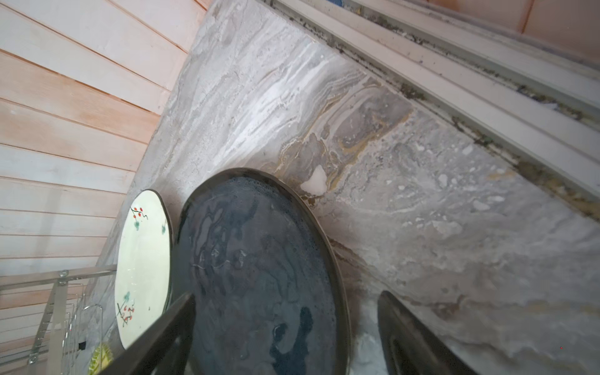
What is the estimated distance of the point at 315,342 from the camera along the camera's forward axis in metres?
0.119

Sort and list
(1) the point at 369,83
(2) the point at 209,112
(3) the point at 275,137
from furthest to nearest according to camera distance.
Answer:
(2) the point at 209,112, (3) the point at 275,137, (1) the point at 369,83

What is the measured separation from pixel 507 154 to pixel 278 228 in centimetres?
12.1

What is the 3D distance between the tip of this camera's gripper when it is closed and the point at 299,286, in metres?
0.038

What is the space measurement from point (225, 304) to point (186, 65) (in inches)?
12.82

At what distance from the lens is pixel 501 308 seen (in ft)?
0.275

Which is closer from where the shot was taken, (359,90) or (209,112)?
(359,90)

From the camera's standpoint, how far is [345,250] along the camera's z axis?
12.7cm

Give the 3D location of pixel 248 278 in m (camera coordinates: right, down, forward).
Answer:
(-0.028, 0.068, 0.160)

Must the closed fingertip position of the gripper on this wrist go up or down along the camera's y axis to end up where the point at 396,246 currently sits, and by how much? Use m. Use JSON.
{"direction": "up", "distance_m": 0.019}

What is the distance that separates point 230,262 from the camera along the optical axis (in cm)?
17.5

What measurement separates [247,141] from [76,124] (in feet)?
1.129

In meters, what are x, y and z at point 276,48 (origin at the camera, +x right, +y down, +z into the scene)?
(-0.008, -0.118, 0.196)

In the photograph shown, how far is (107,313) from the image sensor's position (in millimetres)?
417

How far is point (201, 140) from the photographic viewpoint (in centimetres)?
26.3

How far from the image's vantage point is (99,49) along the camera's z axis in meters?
0.301

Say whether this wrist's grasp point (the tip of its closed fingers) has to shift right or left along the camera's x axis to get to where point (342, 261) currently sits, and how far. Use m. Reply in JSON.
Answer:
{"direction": "right", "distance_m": 0.036}

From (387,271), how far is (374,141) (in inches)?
2.72

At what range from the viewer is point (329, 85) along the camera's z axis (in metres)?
0.152

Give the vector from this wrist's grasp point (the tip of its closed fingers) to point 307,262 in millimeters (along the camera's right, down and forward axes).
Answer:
(14, -6, 32)

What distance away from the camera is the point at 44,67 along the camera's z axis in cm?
28.8

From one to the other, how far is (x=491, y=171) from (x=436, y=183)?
2.0 cm

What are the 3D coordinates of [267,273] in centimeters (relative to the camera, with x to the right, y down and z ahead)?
(-1.3, 5.9, 14.9)

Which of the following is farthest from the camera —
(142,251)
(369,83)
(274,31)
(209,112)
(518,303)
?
(142,251)

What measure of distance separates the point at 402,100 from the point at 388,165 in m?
0.036

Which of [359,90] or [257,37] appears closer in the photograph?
[359,90]
